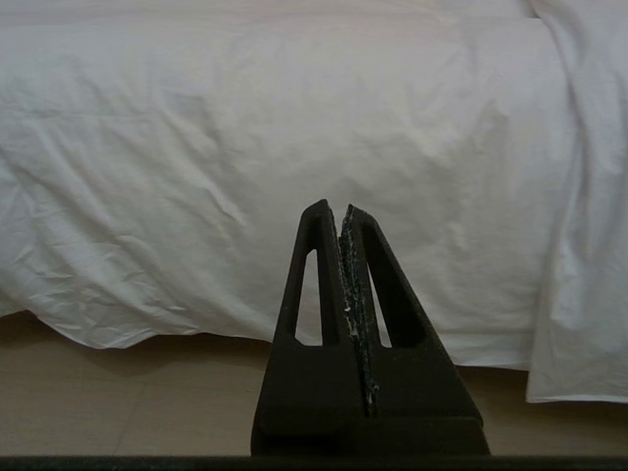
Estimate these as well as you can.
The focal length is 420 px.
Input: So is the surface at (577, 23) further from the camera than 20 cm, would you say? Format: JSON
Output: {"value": true}
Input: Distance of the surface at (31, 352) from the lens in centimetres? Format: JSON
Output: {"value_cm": 88}
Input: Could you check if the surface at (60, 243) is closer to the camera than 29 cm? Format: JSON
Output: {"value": false}
